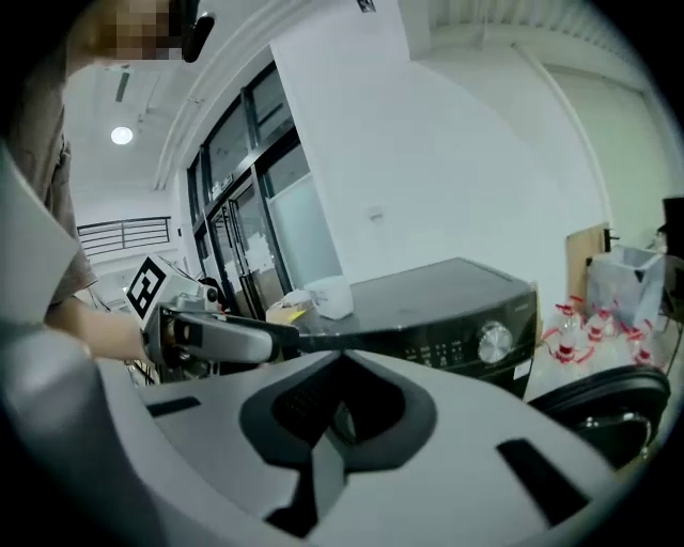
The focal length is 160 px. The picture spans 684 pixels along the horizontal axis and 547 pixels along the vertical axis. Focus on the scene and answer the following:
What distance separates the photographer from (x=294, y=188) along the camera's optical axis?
1657 millimetres

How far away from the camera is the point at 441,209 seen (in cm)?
87.1

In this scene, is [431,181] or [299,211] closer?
[431,181]

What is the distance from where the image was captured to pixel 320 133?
106.2 cm

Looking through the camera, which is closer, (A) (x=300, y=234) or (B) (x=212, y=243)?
(A) (x=300, y=234)

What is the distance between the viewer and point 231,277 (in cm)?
255.0

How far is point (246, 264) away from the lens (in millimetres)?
2273

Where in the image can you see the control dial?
(494,341)

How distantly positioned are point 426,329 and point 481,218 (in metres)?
0.993

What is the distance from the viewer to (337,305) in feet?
1.209

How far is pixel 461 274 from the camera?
1.286 feet

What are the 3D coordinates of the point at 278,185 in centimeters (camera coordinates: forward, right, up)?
(181.7, -80.8, 110.2)

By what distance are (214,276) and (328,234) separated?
282.4 cm

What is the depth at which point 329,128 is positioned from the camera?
3.353ft

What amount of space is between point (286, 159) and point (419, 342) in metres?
2.236

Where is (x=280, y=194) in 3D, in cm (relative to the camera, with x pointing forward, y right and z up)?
(176.0, -74.2, 93.1)

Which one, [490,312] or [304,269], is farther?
[304,269]

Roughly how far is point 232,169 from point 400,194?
9.336 feet
